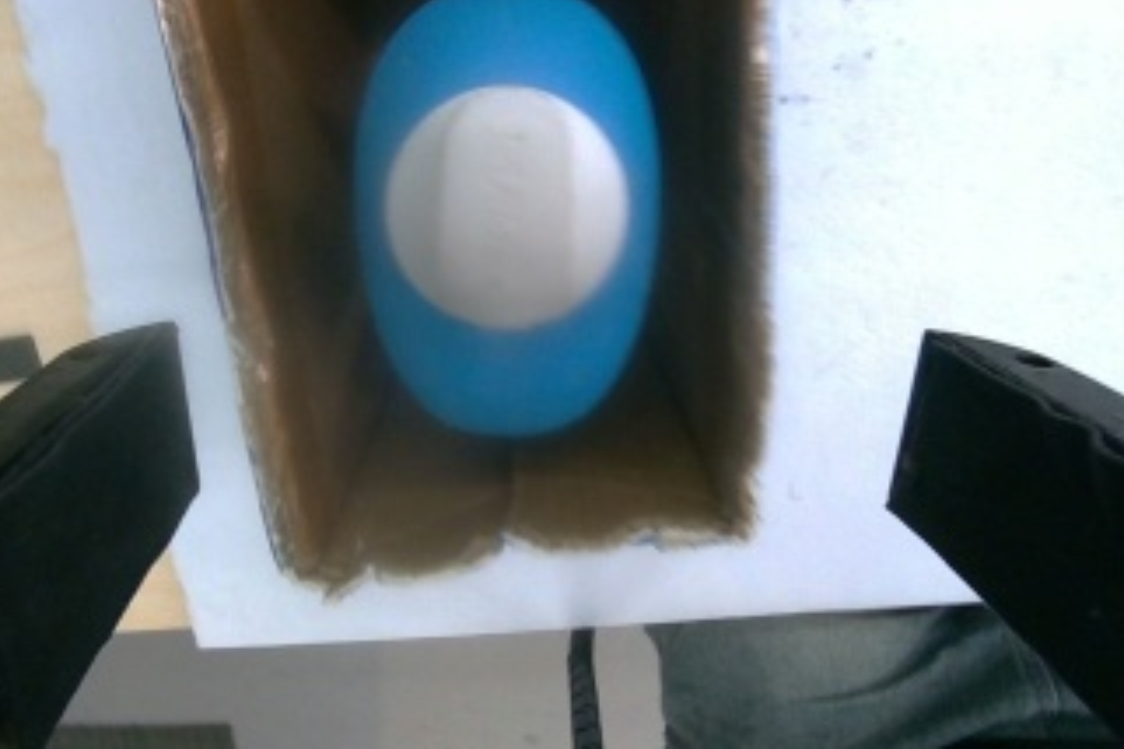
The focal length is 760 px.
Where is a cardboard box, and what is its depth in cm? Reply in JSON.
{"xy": [397, 495], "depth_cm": 17.9}
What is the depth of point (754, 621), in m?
0.464
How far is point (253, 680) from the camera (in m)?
1.205
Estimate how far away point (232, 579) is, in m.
0.351
